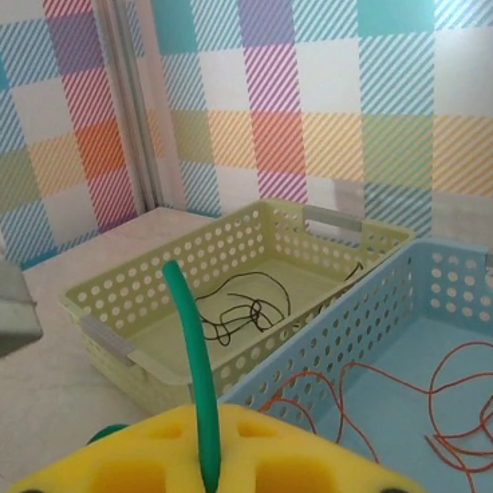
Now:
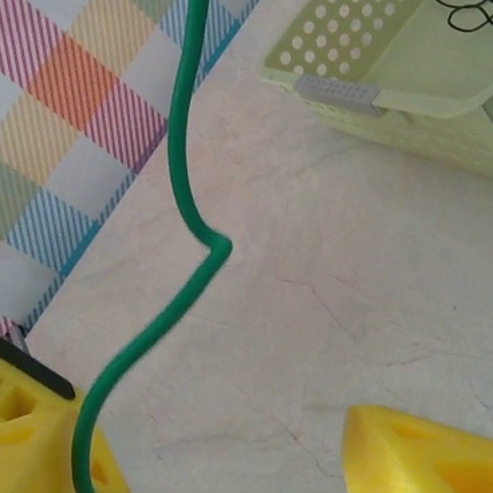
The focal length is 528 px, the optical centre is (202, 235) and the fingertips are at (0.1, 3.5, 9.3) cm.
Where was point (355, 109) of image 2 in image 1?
[114, 355]
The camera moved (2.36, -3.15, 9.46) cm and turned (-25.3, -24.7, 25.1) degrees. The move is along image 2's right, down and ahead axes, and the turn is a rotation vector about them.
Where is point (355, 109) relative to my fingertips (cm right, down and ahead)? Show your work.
In image 1: (114, 355)
Lens distortion: small, but the shift is too small to rely on once the turn is undone
Depth by eye ≈ 30.6 cm
Right of the camera = (x - centre x) · depth / focal length = (355 - 202) · 30.6 / 528 = 8.9 cm
Down from the camera = (y - centre y) · depth / focal length = (109 - 235) · 30.6 / 528 = -7.3 cm
Offset = (right, down, depth) - fingertips = (8.9, -7.3, 30.6) - (0.1, 3.5, 9.3) = (8.8, -10.8, 21.3) cm
Would the fingertips close on that exact spot? no
